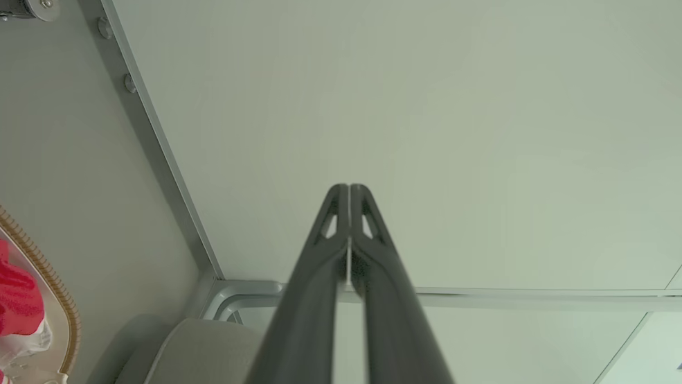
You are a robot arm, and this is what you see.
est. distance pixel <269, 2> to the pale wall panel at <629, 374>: 1.370 metres.
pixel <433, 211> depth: 0.724 metres.
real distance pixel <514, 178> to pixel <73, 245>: 0.799 metres.
